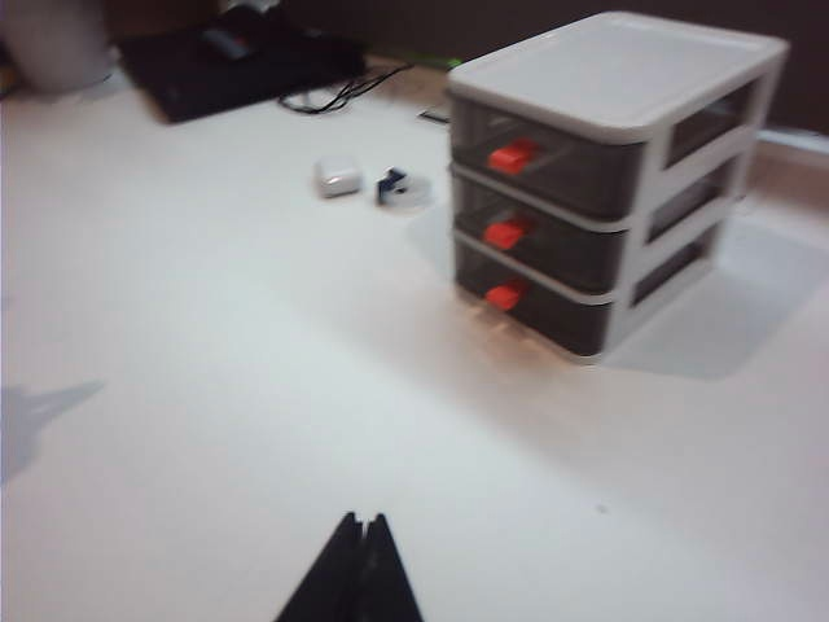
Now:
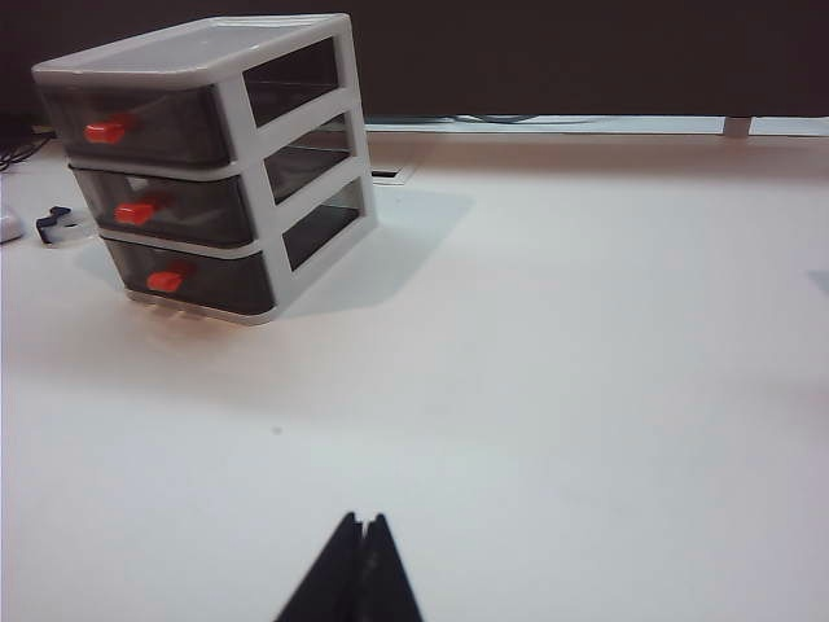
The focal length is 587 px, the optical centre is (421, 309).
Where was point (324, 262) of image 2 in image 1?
[654, 306]
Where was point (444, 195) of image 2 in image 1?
[799, 244]
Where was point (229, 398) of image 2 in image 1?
[549, 445]
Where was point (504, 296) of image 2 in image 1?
out of view
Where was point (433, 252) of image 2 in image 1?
[782, 324]
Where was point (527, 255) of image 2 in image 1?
out of view
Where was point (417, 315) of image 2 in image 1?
[761, 410]
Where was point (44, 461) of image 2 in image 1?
[382, 453]
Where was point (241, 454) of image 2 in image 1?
[562, 520]
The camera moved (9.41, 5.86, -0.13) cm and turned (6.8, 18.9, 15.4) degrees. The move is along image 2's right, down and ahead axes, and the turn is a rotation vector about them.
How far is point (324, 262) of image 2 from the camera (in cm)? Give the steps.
In image 1: (654, 306)
Lens distortion: small
Without the rotation = (654, 306) rotated by (-6.8, -18.9, -15.4) degrees = (452, 341)
Parallax in x = 452 - 324 = 128 px
Pixels from centre = 452 - 421 = 31 px
Depth = (focal length · move right - pixels from centre · move ahead) / parallax = (587 · 9.41 - 31 · (-0.13)) / 128 = (5523.67 - (-4.03)) / 128 = 5527.7 / 128 = 43.2 cm
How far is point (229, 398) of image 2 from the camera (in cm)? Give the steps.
In image 1: (549, 445)
Lens distortion: small
Without the rotation = (549, 445) rotated by (-6.8, -18.9, -15.4) degrees = (397, 502)
Parallax in x = 397 - 229 = 168 px
Pixels from centre = 397 - 421 = -24 px
Depth = (focal length · move right - pixels from centre · move ahead) / parallax = (587 · 9.41 - (-24) · (-0.13)) / 168 = (5523.67 - 3.12) / 168 = 5520.55 / 168 = 32.9 cm
